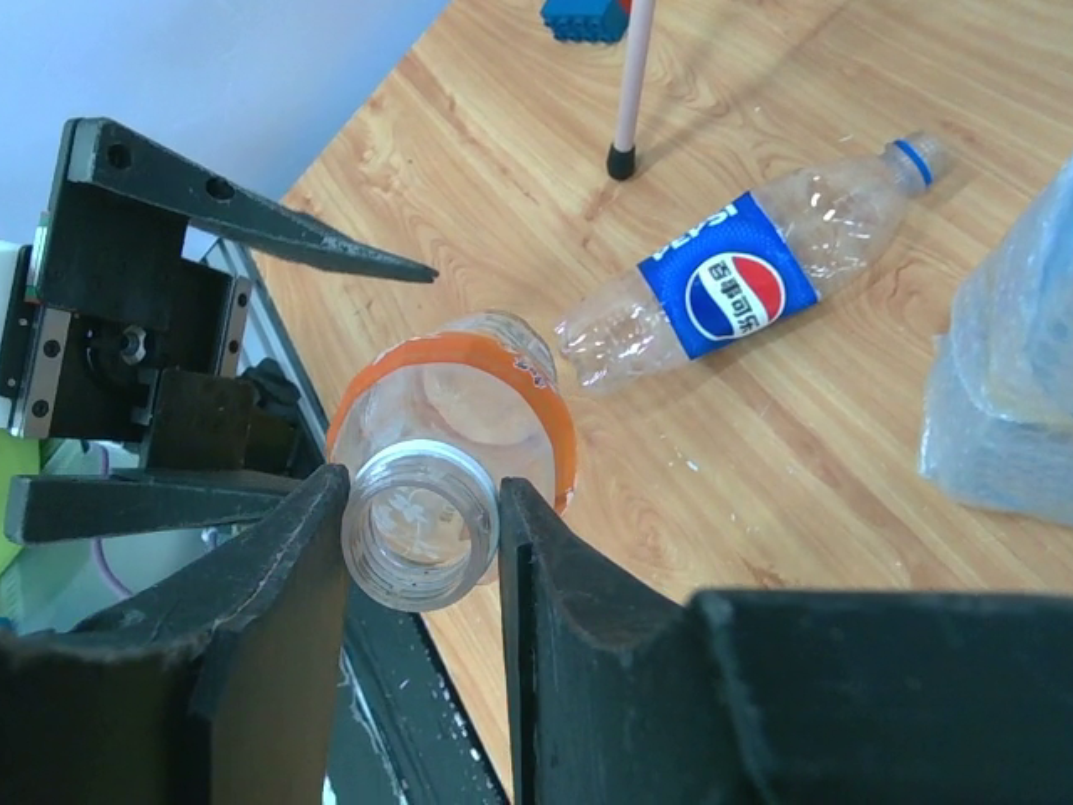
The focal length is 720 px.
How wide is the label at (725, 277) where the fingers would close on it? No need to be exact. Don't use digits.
Seventy-five millimetres.
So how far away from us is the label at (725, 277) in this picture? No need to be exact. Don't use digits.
Four hundred eight millimetres.
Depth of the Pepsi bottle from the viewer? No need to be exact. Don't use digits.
Three hundred ninety-five millimetres.
